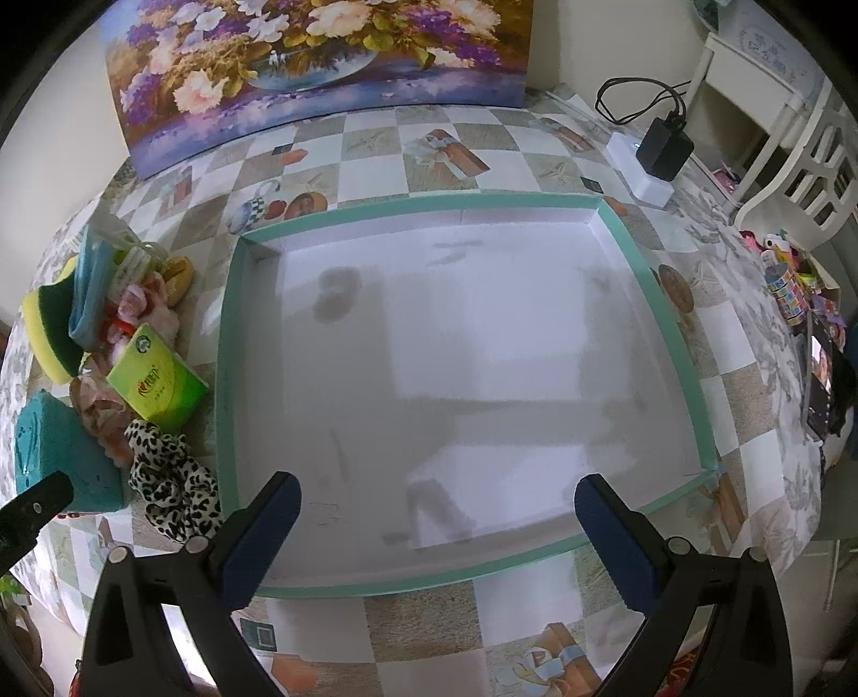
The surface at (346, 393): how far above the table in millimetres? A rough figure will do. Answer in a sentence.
It's 0 millimetres up.
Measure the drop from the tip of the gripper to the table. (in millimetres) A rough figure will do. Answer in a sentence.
The drop is 48 millimetres.
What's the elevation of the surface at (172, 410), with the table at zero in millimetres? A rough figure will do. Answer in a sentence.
Its height is 22 millimetres.
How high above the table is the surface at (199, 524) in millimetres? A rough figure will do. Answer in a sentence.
It's 26 millimetres up.
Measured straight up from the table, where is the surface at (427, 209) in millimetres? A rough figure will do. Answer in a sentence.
It's 18 millimetres up.
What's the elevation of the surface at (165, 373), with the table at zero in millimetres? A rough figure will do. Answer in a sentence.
It's 34 millimetres up.
